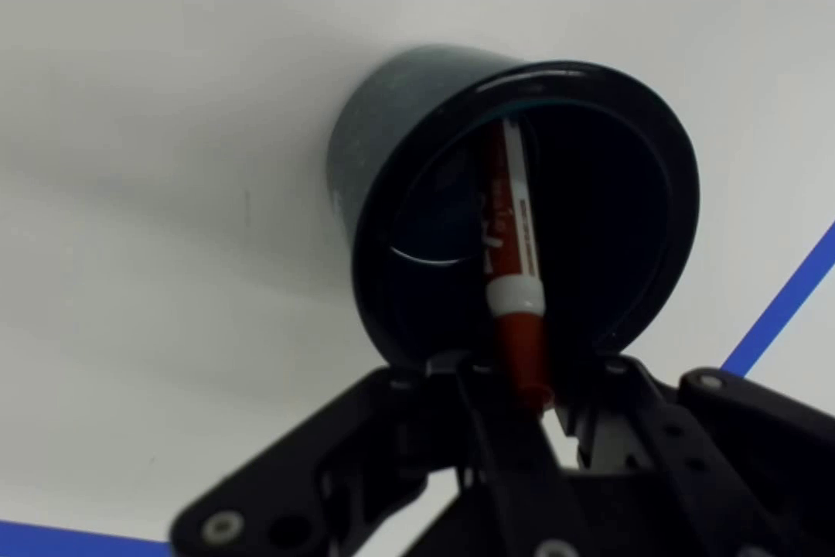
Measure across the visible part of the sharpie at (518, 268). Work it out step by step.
Actual size ≈ 1.5 cm
Edges: (485, 272), (538, 266)
Size in pixels = √((538 - 485)² + (272 - 266)²) = 53 px
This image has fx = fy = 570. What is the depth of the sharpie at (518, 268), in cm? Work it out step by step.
Depth = focal length · actual size / size in pixels = 570 · 1.5 / 53 = 16.1 cm
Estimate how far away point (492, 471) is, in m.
0.087
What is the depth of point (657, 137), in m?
0.148
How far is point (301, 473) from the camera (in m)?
0.093
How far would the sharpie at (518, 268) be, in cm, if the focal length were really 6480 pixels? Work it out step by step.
Depth = focal length · actual size / size in pixels = 6480 · 1.5 / 53 = 183.4 cm
